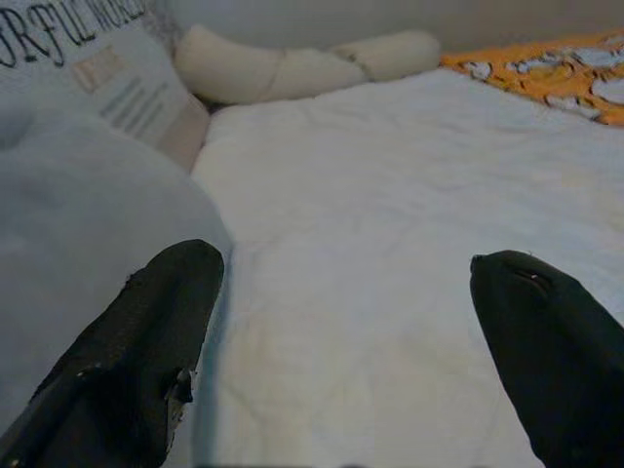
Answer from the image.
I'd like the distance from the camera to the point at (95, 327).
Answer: Approximately 6.6 cm.
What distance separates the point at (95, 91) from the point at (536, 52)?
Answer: That's roughly 109.3 cm.
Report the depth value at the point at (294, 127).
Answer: Looks like 86.6 cm.
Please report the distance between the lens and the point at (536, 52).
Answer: Around 107.4 cm.
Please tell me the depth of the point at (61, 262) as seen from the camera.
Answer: Maybe 23.2 cm.
